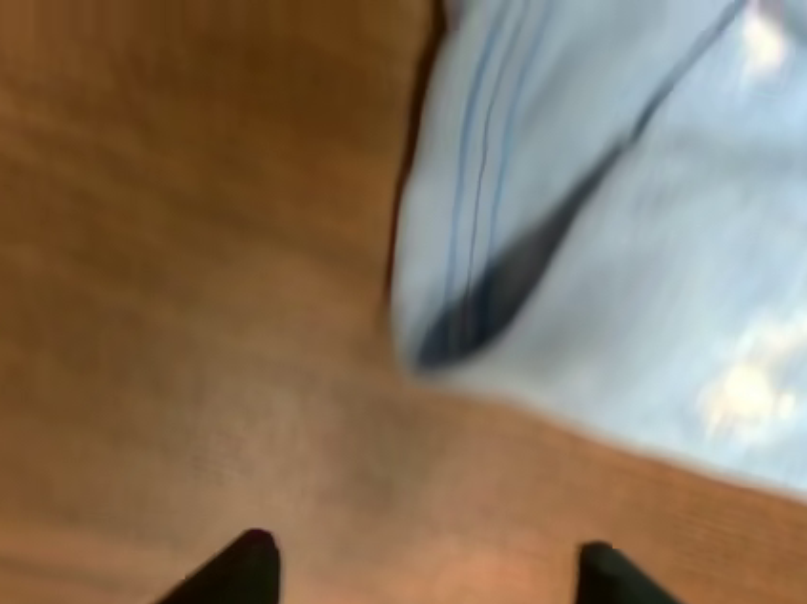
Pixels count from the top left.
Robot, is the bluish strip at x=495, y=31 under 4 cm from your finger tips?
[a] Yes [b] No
b
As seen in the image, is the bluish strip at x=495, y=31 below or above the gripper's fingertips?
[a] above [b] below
a
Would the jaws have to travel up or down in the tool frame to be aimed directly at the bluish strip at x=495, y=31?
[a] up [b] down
a
